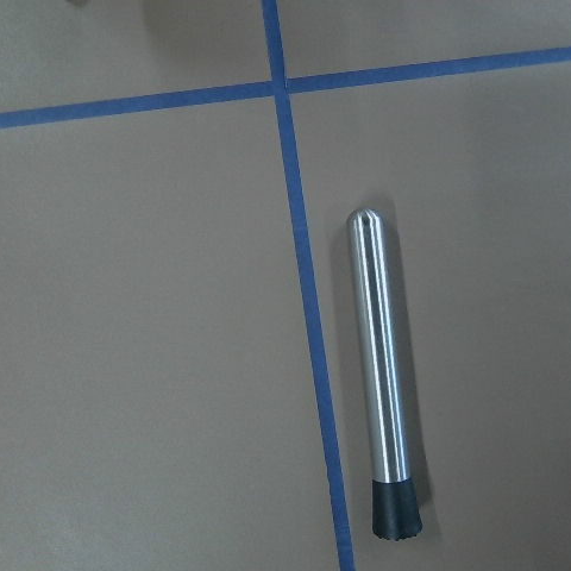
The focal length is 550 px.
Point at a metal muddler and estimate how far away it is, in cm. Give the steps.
Pixel: (396, 520)
Endpoints: (371, 209), (398, 539)
Span in the image = √((398 - 371)² + (539 - 209)²) = 331 px
True span ≈ 21.0 cm
Depth = focal length · true span / span in the image = 550 · 21.0 / 331 = 34.9 cm
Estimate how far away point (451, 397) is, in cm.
37.2
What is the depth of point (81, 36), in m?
0.354
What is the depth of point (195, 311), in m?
0.361
